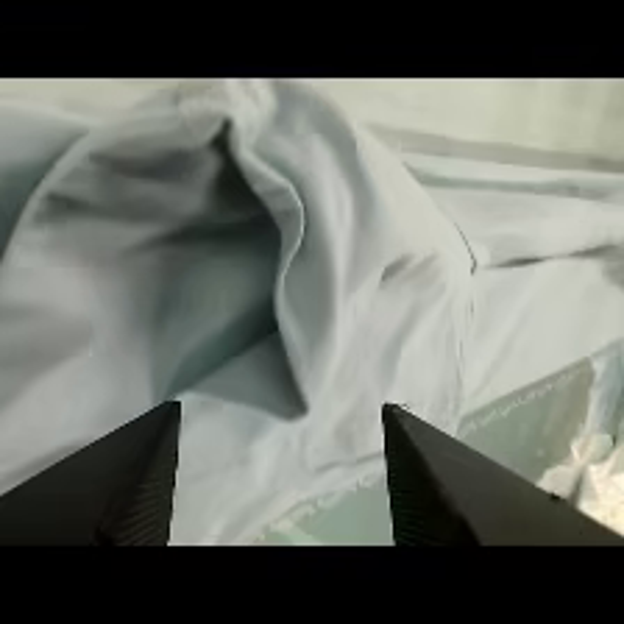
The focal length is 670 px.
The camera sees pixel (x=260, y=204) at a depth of 0.235m.
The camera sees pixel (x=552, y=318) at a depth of 0.509m.
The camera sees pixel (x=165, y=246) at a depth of 0.209m.
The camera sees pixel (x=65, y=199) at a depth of 0.179m.
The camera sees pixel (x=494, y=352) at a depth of 0.444m.
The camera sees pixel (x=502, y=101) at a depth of 0.338m.
